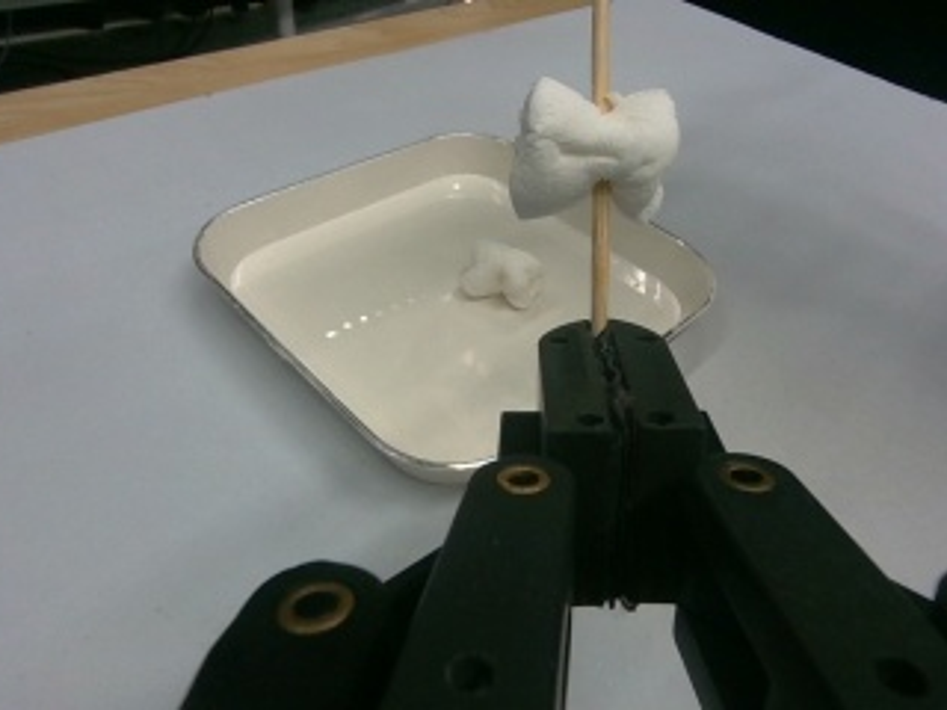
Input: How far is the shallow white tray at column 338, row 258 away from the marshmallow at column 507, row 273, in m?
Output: 0.067 m
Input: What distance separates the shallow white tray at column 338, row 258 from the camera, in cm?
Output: 25.1 cm
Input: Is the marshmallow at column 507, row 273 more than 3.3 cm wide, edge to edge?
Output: no
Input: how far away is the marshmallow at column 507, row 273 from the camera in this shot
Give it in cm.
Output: 24.4 cm
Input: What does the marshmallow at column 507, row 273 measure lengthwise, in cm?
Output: 2.8 cm
